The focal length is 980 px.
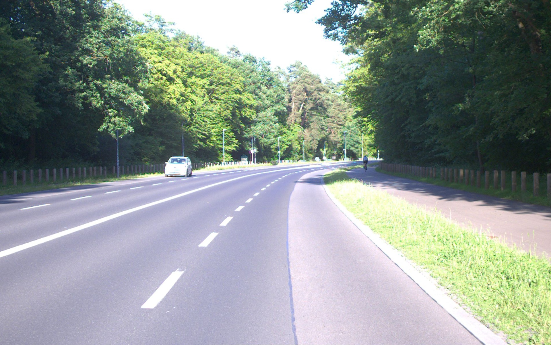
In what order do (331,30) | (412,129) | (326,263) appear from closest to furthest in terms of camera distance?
(326,263) → (331,30) → (412,129)

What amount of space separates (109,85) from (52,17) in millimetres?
5902

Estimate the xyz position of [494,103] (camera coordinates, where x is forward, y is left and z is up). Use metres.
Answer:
(38.96, -8.75, 2.55)

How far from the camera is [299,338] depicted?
8.23 meters

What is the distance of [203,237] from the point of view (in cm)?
1775

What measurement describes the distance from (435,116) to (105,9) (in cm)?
2278

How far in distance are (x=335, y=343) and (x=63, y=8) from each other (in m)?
60.0

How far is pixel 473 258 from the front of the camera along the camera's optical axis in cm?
1354

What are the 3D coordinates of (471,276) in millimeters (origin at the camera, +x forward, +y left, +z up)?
(12225, -2459, -1323)

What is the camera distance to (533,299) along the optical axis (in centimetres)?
974

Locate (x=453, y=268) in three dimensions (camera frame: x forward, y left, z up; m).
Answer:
(13.28, -2.43, -1.33)

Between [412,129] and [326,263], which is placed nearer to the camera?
[326,263]

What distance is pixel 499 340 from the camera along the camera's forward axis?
27.2 ft

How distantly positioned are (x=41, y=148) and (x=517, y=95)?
4417cm

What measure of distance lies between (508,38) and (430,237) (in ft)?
71.6

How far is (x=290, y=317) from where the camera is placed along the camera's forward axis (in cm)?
936

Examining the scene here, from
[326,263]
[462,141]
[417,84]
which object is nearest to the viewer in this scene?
[326,263]

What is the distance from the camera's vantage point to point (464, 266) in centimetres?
1322

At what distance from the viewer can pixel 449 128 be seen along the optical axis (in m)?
55.3

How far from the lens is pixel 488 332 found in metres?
8.67

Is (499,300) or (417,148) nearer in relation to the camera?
(499,300)

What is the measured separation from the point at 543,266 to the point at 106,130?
2408 inches

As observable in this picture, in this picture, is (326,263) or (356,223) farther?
(356,223)
